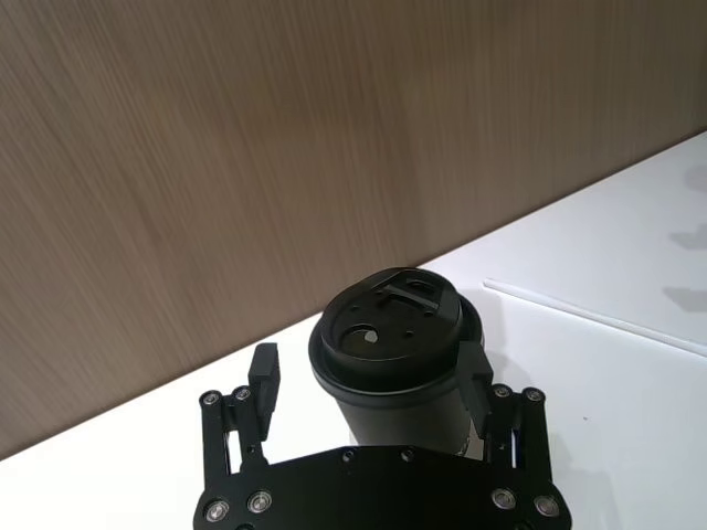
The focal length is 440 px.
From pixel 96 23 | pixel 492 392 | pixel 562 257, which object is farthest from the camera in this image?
pixel 562 257

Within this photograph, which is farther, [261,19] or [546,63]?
[546,63]

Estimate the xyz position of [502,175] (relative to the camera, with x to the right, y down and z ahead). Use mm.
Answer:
(159, -103, 467)

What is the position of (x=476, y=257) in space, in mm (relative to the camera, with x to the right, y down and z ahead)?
(127, -13, 453)

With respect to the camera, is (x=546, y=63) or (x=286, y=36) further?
(x=546, y=63)

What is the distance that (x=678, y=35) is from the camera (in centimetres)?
51.2

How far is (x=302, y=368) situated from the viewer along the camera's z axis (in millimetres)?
368

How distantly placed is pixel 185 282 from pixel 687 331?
39.0 cm

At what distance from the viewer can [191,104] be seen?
1.019 ft

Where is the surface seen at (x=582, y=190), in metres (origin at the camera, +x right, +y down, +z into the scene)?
(0.280, -0.098, 0.530)

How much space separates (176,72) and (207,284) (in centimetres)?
16.3

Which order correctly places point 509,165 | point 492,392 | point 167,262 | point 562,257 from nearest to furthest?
point 492,392 → point 167,262 → point 562,257 → point 509,165

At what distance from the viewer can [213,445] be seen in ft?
0.415

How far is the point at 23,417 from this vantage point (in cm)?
33.9

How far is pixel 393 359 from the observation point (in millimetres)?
170

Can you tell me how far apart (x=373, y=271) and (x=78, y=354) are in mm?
264

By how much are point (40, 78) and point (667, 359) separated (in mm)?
457

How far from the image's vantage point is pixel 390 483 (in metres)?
0.102

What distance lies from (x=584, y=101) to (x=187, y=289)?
1.517 ft

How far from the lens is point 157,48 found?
289 mm

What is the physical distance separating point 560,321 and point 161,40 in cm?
36.4

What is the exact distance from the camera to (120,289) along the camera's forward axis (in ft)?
1.102

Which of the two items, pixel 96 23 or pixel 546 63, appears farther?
pixel 546 63
